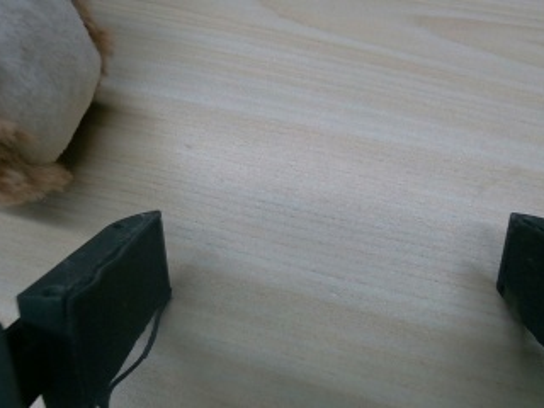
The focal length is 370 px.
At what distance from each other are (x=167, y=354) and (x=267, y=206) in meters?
0.050

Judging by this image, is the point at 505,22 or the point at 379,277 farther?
the point at 505,22

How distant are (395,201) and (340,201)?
0.017 meters

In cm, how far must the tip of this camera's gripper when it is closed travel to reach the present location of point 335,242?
0.6

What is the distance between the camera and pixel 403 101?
0.130 meters

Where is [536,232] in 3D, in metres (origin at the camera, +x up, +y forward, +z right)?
(-0.006, 0.073, 0.055)

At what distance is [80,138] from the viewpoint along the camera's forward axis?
0.132 meters

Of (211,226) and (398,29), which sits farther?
(398,29)

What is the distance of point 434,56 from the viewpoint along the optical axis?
0.454 feet

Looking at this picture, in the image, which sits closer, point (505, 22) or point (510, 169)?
point (510, 169)

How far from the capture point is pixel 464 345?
0.093 meters

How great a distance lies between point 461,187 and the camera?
0.370ft

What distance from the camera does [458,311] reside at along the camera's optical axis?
0.318 feet

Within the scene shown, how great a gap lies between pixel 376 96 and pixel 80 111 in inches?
3.79

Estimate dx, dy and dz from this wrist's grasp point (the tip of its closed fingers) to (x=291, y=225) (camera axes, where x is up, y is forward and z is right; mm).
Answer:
(0, 1, -11)

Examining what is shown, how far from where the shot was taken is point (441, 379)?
0.296 ft

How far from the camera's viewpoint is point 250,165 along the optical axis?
122 millimetres

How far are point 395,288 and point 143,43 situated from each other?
0.438 ft

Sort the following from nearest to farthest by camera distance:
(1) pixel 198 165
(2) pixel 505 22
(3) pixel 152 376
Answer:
(3) pixel 152 376 → (1) pixel 198 165 → (2) pixel 505 22

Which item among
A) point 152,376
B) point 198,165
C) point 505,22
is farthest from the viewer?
point 505,22

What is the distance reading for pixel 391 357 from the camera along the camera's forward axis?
0.093m

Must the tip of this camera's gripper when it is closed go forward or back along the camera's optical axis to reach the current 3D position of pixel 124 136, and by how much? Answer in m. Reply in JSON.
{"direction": "forward", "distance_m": 0.020}

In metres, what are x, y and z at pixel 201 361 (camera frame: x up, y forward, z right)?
(-0.041, 0.097, -0.018)

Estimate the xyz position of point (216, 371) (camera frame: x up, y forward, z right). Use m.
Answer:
(-0.043, 0.096, -0.014)

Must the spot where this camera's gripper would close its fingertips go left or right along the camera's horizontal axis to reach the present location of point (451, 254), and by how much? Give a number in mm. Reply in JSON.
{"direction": "right", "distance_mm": 35}

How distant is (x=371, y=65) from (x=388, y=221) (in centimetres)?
6.5

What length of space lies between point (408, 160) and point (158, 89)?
0.094m
